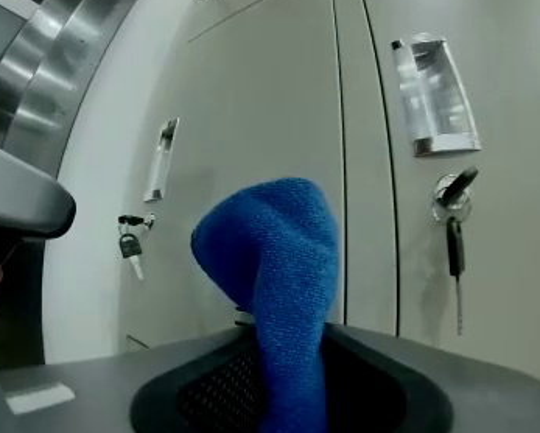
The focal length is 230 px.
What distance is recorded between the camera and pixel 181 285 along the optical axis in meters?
0.215

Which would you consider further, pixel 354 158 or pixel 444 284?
pixel 354 158

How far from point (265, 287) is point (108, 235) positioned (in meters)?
0.319

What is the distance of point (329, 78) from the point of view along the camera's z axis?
0.559 feet

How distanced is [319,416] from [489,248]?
117 mm

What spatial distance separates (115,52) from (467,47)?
1.506ft

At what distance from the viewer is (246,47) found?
24.4 centimetres

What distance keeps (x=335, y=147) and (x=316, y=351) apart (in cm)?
12.8

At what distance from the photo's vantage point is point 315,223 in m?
0.096

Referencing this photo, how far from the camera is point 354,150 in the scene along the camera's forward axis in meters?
0.148

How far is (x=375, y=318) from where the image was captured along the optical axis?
0.121 meters

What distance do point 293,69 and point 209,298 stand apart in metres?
0.216

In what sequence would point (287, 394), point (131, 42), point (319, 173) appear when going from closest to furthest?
point (287, 394)
point (319, 173)
point (131, 42)

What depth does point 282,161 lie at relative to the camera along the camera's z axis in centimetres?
17.8

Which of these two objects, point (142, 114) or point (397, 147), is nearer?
point (397, 147)

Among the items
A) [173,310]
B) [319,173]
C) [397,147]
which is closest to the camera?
[397,147]

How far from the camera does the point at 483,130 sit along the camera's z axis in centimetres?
10.3

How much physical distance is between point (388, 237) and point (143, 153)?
33.1cm

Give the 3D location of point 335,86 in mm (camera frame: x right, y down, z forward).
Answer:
(49, -103, 165)

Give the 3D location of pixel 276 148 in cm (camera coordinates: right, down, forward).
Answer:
(0.4, -5.4, 18.4)

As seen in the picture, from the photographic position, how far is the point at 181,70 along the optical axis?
32.2cm

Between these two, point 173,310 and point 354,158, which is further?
point 173,310

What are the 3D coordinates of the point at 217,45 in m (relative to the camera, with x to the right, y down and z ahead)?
(-0.079, -0.234, 0.283)
